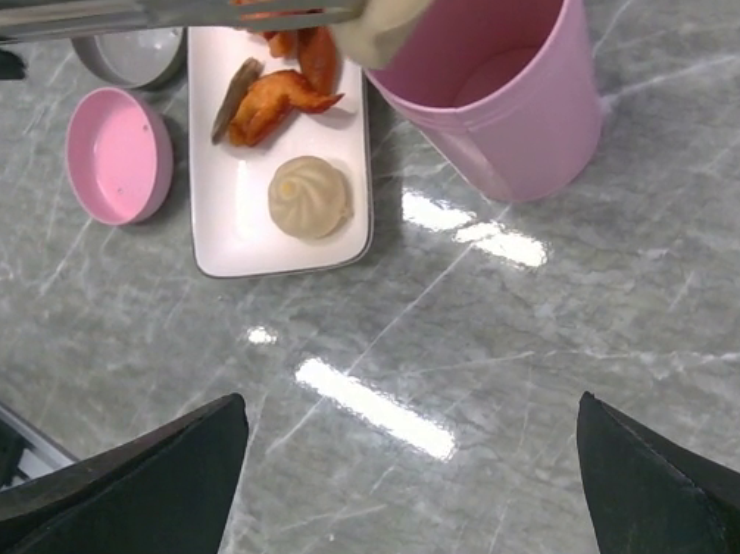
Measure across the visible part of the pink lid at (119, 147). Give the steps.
Actual size ≈ 11.1 cm
Endpoints: (119, 90), (119, 224)
Size in pixels = 224 - 90 = 134 px
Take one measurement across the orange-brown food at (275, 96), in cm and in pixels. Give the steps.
Actual size ≈ 3.5 cm
Endpoints: (265, 75), (286, 117)
Size in pixels = √((286 - 265)² + (117 - 75)²) = 47 px
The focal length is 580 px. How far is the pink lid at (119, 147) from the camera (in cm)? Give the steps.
Depth = focal length × actual size / size in pixels = 580 × 11.1 / 134 = 48.0 cm
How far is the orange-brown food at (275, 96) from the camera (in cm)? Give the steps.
Depth = focal length × actual size / size in pixels = 580 × 3.5 / 47 = 43.2 cm
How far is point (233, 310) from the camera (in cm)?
47.4
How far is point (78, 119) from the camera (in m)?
0.496
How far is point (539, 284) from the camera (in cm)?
38.9
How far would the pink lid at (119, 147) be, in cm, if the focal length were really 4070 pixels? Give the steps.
Depth = focal length × actual size / size in pixels = 4070 × 11.1 / 134 = 337.1 cm
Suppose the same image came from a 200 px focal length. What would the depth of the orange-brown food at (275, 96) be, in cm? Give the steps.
Depth = focal length × actual size / size in pixels = 200 × 3.5 / 47 = 14.9 cm
